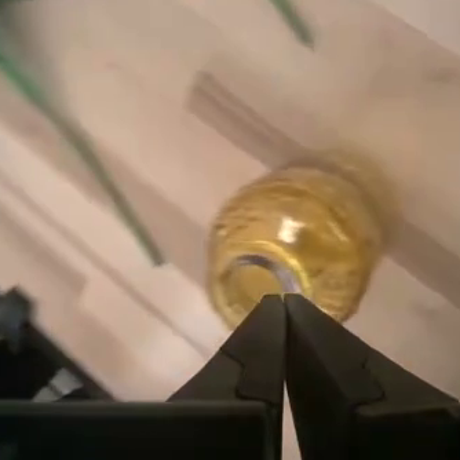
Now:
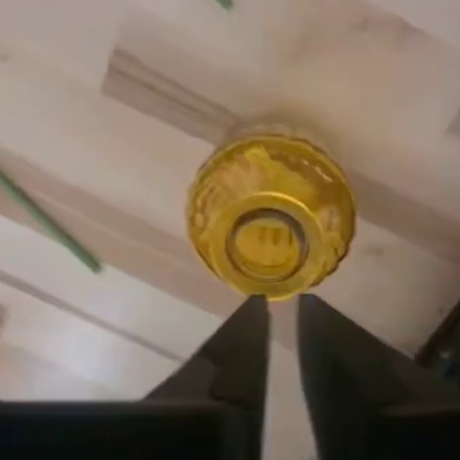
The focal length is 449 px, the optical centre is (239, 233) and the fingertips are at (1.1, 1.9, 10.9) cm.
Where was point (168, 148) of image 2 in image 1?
[234, 167]
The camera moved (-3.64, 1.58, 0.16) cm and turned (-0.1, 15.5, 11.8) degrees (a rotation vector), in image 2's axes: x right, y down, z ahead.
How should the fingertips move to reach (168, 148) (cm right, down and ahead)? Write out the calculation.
Same point in image 1: (234, 167)
Lens distortion: small
Corrected for the turn = (234, 167) rotated by (0.1, -15.5, -11.8) degrees = (96, 179)
Disparity in x = 96 − 168 = -72 px
Pixels from centre = 96 − 239 = -143 px
Depth = (focal length × move right − pixels from centre × move ahead) / disparity = (449 × (-3.64) − (-143) × 0.16) / (-72) = (-1634.36 − (-22.88)) / (-72) = -1611.48 / (-72) = 22.4 cm
Right of the camera = (x − centre x) × depth / focal length = (168 − 239) × 22.4 / 449 = -3.5 cm
Down from the camera = (y − centre y) × depth / focal length = (148 − 233) × 22.4 / 449 = -4.2 cm
Offset = (right, down, depth) − fingertips = (-3.5, -4.2, 22.4) − (1.1, 1.9, 10.9) = (-4.6, -6.1, 11.5) cm
Would closing now pinch that exact spot? no
